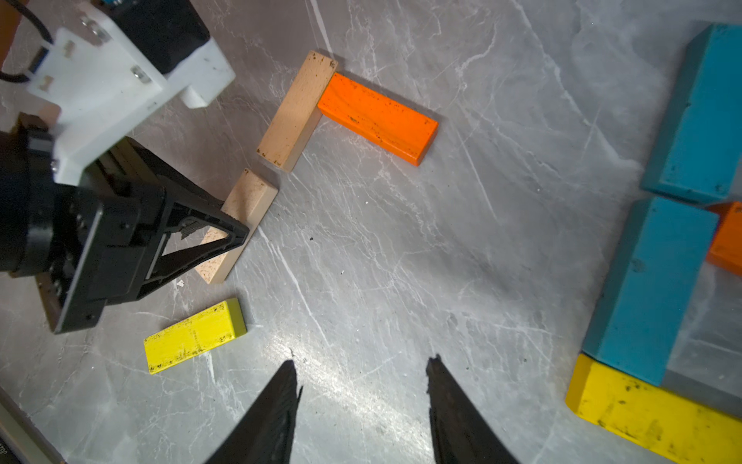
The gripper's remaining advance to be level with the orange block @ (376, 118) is 141 millimetres.
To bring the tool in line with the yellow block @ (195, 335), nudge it left.
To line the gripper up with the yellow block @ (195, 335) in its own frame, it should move 139 millimetres to the left and 82 millimetres down.
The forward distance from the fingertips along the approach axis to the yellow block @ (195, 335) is 90 millimetres.
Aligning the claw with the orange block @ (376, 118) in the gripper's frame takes 8 millimetres to the right and 69 millimetres up.
